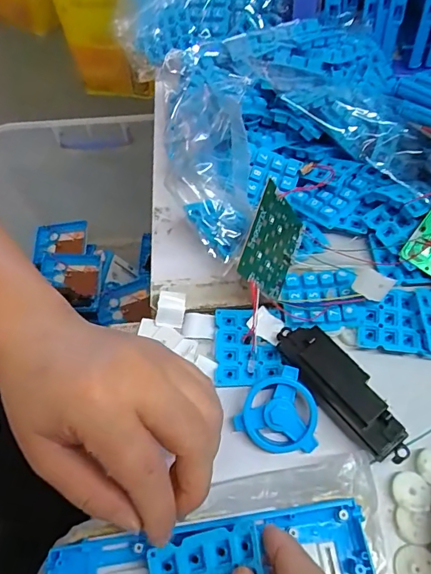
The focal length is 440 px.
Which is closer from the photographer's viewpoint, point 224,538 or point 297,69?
point 224,538

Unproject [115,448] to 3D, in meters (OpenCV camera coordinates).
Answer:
(-0.044, 0.071, 0.196)

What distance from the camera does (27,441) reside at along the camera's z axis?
0.217m

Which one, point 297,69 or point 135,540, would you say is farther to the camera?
point 297,69

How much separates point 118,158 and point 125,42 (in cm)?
61.8

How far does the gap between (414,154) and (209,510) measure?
30.1 centimetres

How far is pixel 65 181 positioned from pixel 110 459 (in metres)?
1.129

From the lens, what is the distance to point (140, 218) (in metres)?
1.215

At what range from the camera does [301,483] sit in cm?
25.5

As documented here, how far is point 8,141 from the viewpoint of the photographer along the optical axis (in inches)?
45.17

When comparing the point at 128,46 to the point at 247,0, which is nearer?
the point at 247,0

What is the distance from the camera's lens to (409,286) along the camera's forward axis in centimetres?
33.9

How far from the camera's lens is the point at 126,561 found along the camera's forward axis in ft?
0.790

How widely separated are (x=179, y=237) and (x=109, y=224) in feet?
2.992

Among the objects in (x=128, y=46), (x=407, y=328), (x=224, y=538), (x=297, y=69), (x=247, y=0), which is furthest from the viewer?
(x=128, y=46)

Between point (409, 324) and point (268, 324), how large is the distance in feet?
0.348

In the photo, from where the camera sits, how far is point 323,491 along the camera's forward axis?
248 mm

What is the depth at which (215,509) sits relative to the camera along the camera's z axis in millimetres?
246

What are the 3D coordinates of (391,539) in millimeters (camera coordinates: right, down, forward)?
(106, 152, 266)

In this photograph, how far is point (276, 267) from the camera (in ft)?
1.080

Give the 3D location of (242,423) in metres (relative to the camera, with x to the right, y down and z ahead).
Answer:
(0.018, 0.091, 0.294)

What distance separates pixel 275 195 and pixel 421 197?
0.127 meters

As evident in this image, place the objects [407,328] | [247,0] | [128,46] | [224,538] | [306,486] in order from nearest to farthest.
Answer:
[224,538]
[306,486]
[407,328]
[247,0]
[128,46]
